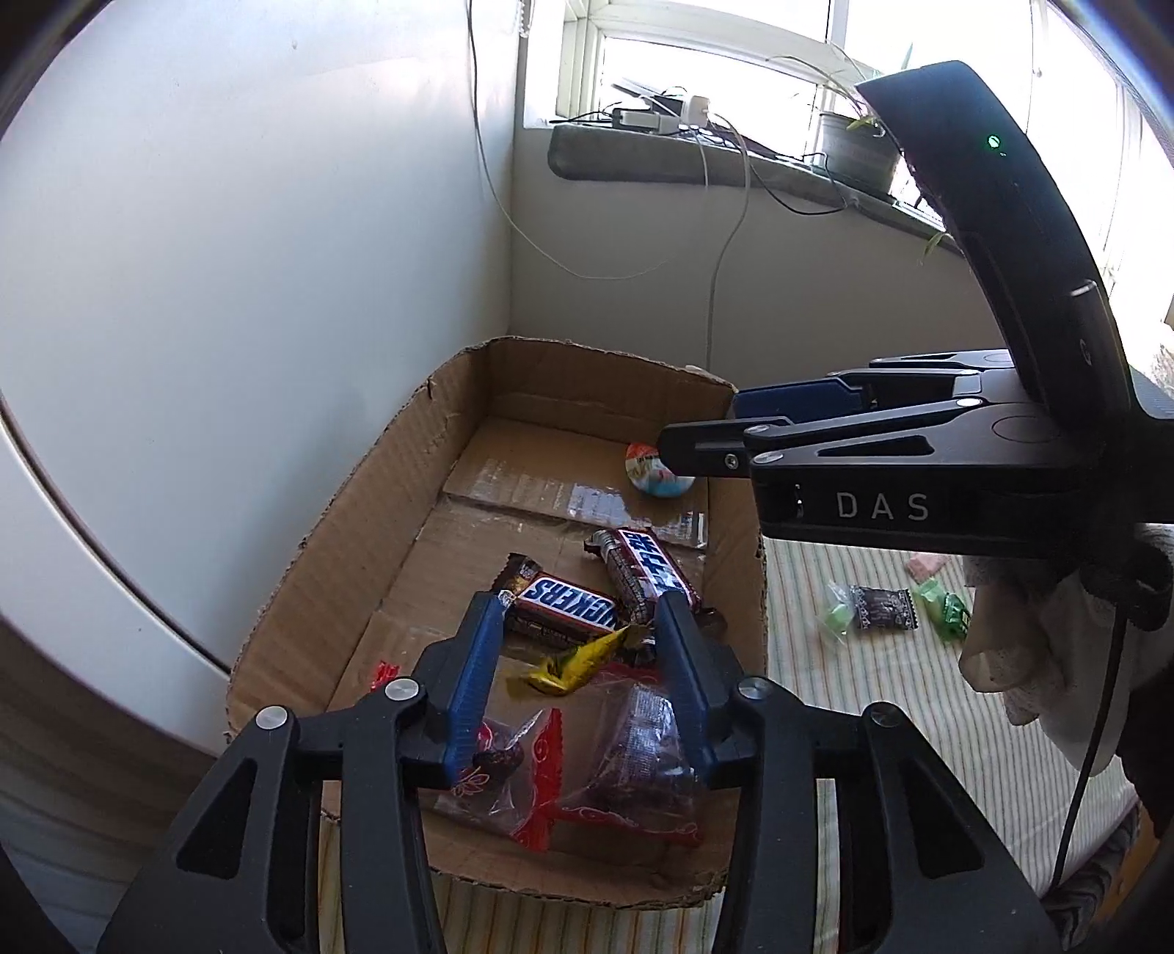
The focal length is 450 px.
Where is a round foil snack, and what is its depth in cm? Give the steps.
Location: (650, 475)
Edge pixels: (626, 452), (680, 494)
Size in pixels = √((680 − 626)² + (494 − 452)²) = 68 px
True size ≈ 4.1 cm
Depth = focal length × true size / size in pixels = 450 × 4.1 / 68 = 27.1 cm
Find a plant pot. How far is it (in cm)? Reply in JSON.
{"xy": [862, 157], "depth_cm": 42.6}
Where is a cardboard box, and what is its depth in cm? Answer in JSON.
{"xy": [503, 455], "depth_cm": 27.7}
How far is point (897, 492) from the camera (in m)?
0.069
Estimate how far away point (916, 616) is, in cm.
21.8
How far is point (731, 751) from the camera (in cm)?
6.6
